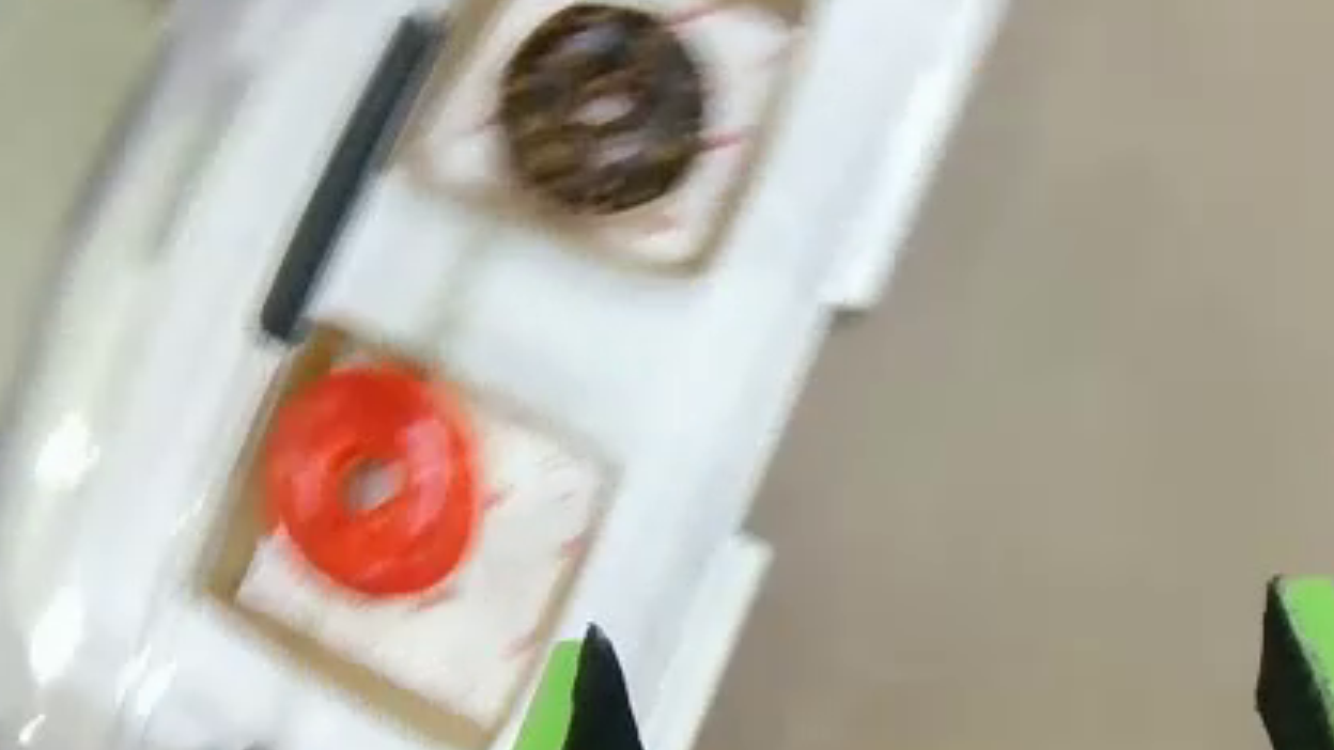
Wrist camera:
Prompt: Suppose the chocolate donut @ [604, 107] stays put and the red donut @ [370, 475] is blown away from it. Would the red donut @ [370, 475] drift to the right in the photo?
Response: No.

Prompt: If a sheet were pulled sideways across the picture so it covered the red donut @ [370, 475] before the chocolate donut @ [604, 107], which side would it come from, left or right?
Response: Left.

